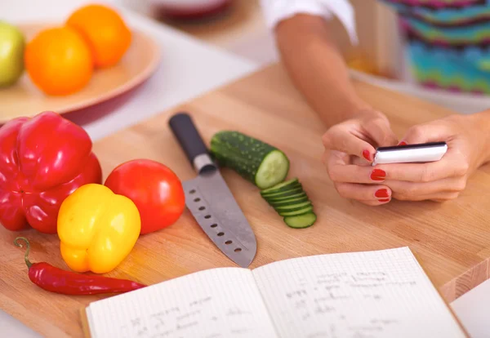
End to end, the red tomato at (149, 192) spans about 92 mm.
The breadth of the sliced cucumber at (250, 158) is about 50 mm.
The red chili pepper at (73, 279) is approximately 24 mm in width.
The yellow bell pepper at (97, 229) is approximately 90 mm in width.
